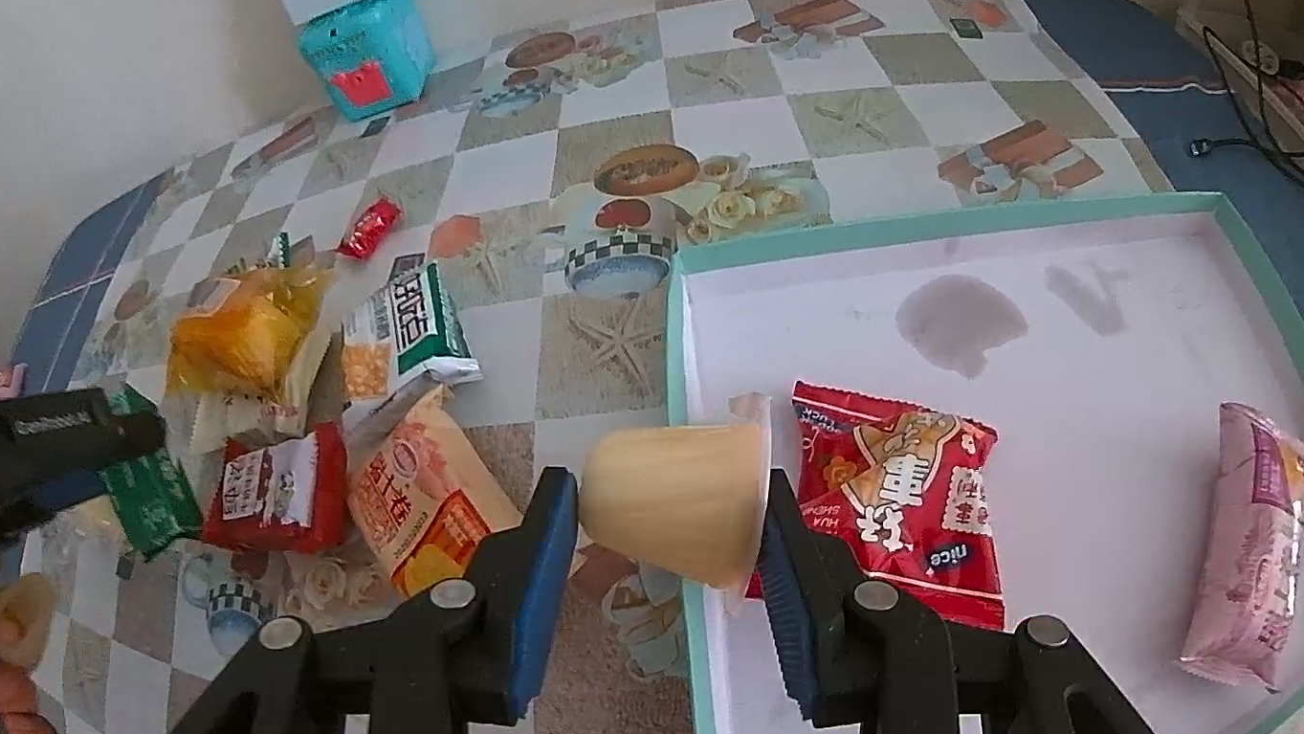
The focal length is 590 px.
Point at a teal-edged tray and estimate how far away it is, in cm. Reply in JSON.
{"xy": [680, 344], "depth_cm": 20.2}
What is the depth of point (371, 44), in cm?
34.2
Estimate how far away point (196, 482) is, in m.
0.236
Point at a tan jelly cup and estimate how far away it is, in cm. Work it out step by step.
Location: (675, 501)
Opposite edges: (582, 477), (767, 498)
Size in pixels = √((767 − 582)² + (498 − 477)²) = 186 px
Actual size ≈ 3.7 cm
Distance from the camera = focal length × actual size ÷ size in pixels = 590 × 3.7 ÷ 186 = 11.7 cm
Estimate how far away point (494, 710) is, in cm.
6.2
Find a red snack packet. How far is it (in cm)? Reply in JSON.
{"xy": [905, 506], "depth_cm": 14.4}
